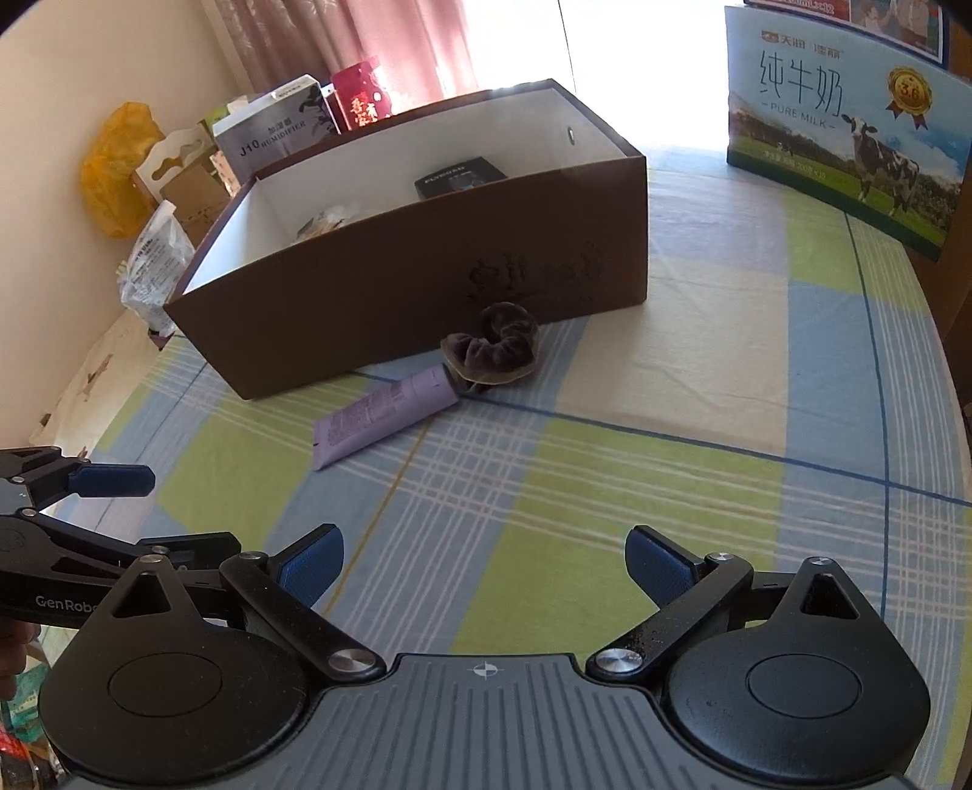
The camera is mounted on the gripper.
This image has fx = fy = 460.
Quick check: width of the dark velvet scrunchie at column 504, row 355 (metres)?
0.059m
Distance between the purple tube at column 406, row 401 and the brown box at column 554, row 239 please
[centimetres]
13.8cm
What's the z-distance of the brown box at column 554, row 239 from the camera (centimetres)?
26.3cm
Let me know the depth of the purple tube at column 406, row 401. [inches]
11.2in
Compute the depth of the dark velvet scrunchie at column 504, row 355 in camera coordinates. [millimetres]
268mm
